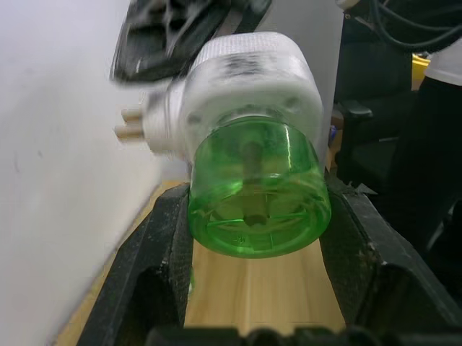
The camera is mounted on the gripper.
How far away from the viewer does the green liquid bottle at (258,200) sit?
The camera is 2.9 inches from the green liquid bottle at (258,200).

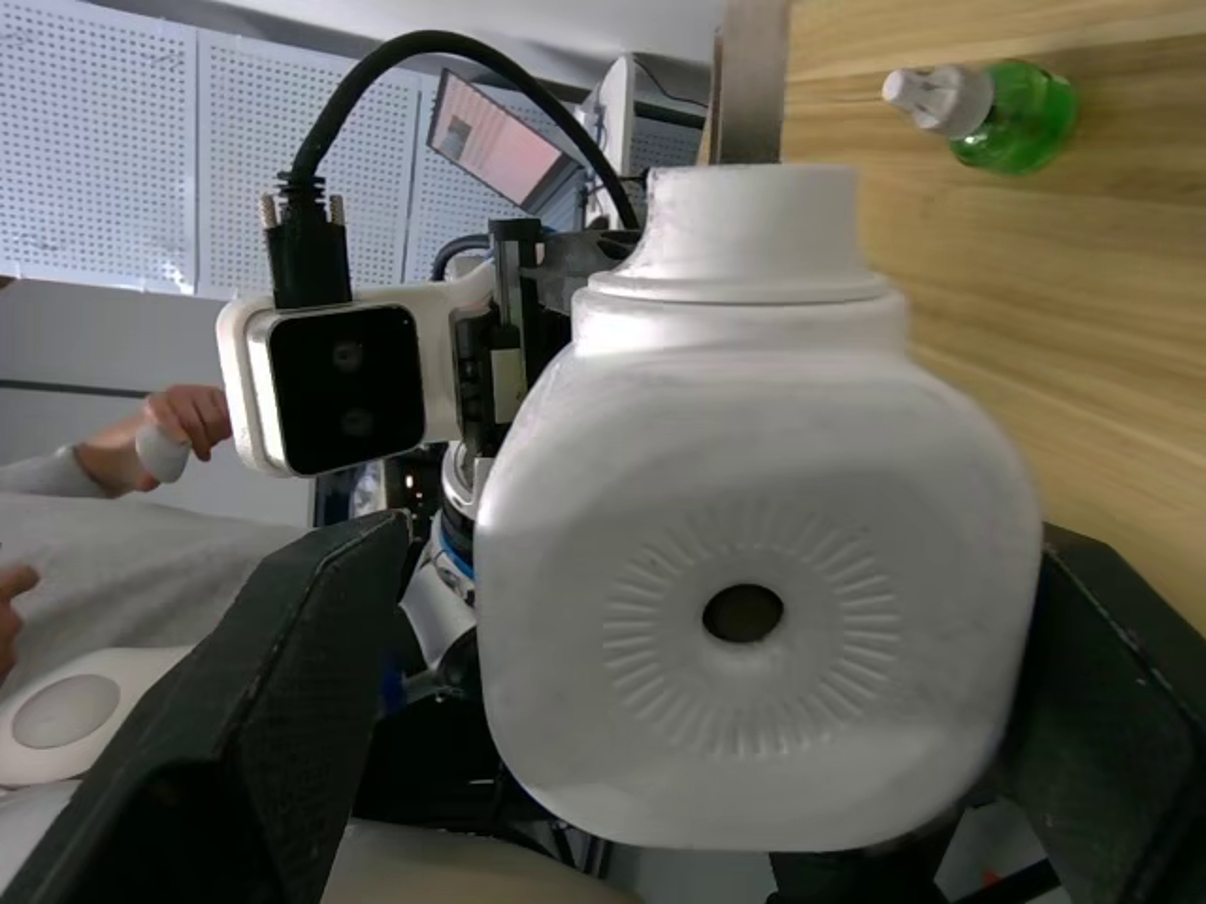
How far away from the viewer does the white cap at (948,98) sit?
The camera is 11.6 inches from the white cap at (948,98).

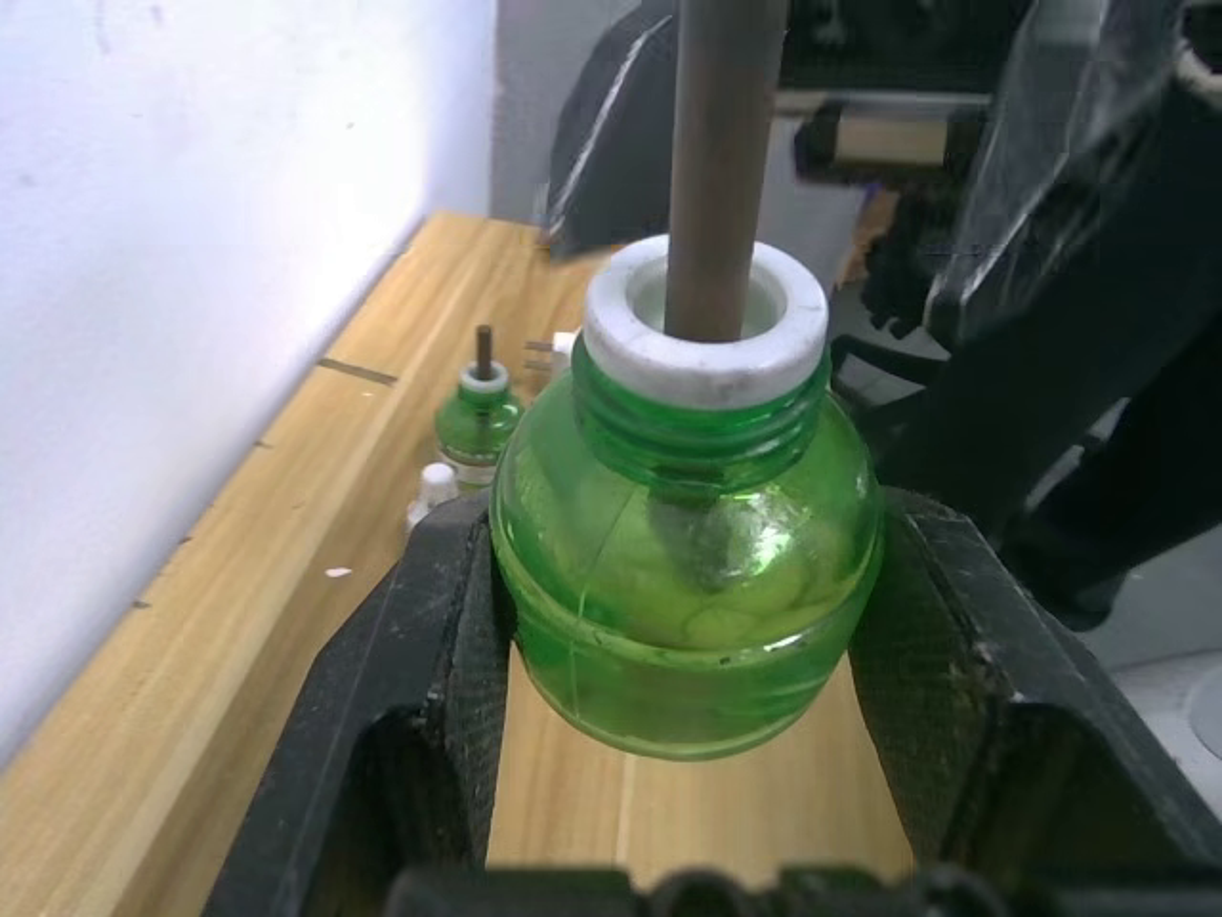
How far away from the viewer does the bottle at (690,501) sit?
The camera is 2.7 inches from the bottle at (690,501).

